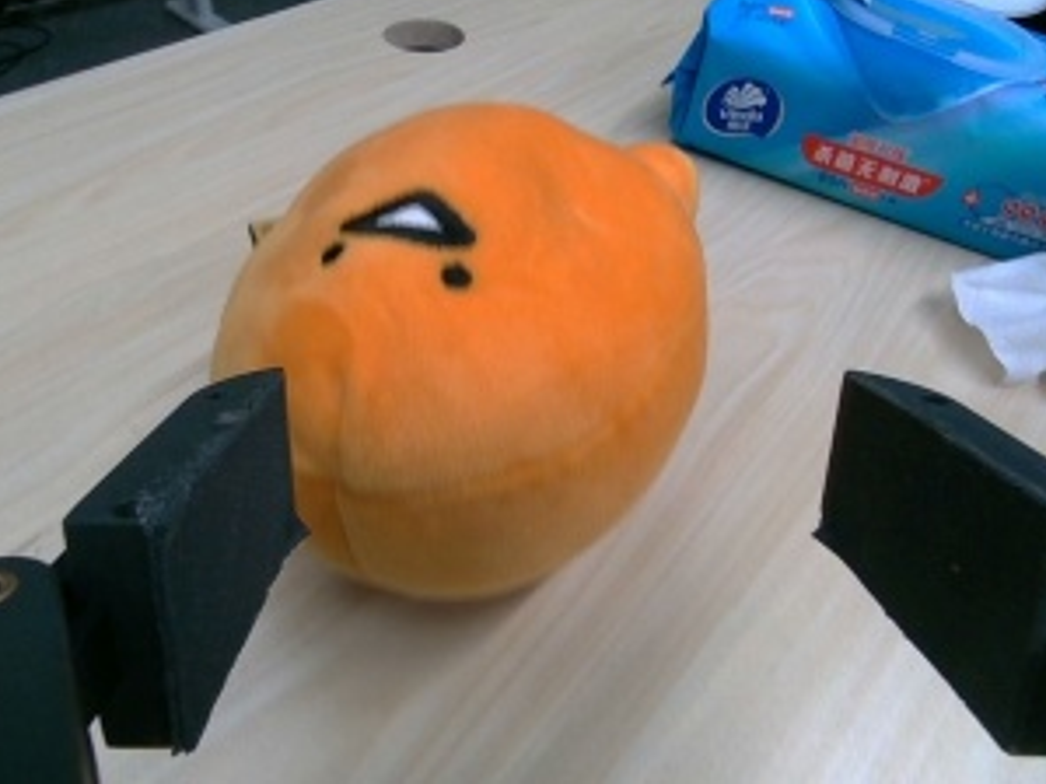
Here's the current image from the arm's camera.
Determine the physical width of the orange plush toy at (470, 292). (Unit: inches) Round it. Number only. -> 4
